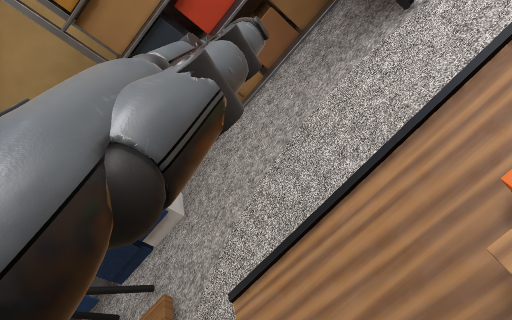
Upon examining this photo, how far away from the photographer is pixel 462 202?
24.73 inches

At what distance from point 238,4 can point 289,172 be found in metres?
1.449

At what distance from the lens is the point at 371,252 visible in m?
0.709

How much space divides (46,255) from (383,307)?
66.3cm

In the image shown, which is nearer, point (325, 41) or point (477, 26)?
point (477, 26)

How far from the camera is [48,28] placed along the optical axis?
2843 millimetres

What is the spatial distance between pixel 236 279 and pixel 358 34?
1831 mm

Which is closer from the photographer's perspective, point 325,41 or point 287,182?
point 287,182

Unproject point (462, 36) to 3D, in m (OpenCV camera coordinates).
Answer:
(1.047, -0.626, 1.998)

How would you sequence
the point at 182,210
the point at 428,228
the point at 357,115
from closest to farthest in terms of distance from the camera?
the point at 428,228 → the point at 357,115 → the point at 182,210

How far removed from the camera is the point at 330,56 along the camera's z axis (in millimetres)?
2871

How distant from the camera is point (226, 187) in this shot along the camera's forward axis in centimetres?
304.4

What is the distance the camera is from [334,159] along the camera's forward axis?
225.8cm

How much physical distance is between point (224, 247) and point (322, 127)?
40.37 inches

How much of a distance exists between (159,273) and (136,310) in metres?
0.337

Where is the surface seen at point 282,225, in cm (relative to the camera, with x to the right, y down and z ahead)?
(15.5, 38.3, 230.7)

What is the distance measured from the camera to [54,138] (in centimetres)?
7.4

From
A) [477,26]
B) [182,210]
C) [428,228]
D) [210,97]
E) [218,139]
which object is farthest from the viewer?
[218,139]

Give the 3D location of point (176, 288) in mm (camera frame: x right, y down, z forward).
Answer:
(-573, 926, 2841)

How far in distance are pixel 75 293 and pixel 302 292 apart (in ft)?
2.506

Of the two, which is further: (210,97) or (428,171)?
(428,171)

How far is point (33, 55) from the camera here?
432.2 centimetres

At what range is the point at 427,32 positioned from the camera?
2212 mm
